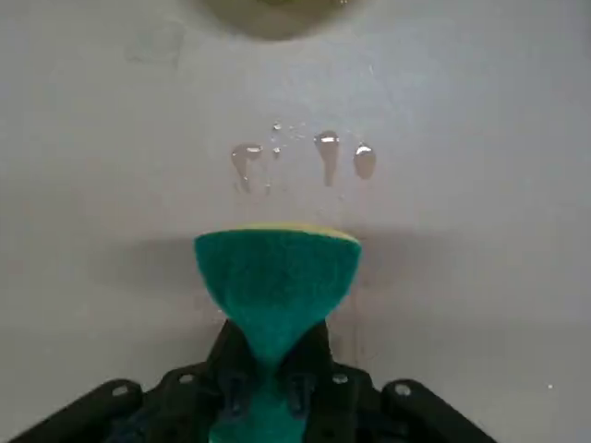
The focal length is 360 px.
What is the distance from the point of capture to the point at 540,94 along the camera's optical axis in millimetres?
183

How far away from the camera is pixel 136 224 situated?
0.206 meters

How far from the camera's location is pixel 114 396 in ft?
0.303

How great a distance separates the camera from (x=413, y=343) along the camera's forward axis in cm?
20.6

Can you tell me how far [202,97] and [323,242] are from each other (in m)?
0.117

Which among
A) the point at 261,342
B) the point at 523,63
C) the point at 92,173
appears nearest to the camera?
the point at 261,342

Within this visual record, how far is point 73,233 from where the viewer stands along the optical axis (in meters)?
0.209

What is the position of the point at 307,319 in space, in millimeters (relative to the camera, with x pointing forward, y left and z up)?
(125, -3, -33)

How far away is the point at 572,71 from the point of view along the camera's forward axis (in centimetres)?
18.1

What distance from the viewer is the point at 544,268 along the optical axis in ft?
0.640

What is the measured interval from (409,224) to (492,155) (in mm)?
57

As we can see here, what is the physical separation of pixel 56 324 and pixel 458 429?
0.231 metres

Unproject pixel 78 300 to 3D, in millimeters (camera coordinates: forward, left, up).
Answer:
(215, 133, -46)

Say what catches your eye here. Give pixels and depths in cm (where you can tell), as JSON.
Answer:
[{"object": "small yellow dish", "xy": [268, 10]}, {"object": "sponge", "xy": [277, 281], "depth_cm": 12.5}]

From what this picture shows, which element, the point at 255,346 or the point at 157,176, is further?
the point at 157,176

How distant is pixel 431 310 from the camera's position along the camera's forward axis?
0.202 metres

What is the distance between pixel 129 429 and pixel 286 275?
0.063 meters
